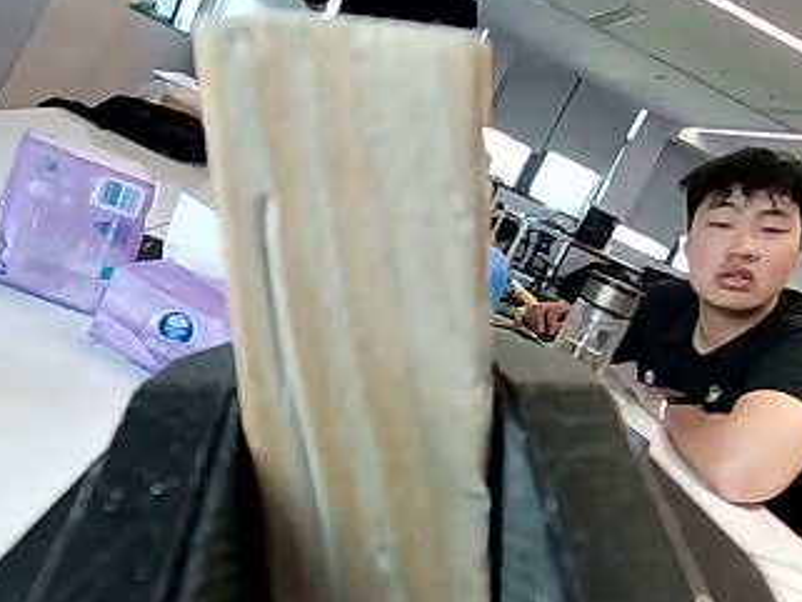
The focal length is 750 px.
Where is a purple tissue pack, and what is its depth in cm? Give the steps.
Position in the image: (68, 223)
Opposite edges: (44, 298), (90, 161)
Apparent span = sqrt((90 - 44)^2 + (298 - 161)^2) = 145 px
Physical span: about 10.1 cm
Distance = focal length * physical span / apparent span = 750 * 10.1 / 145 = 52.2 cm
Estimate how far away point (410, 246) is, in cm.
6.8
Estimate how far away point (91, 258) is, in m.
0.532
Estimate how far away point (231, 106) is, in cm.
6.8
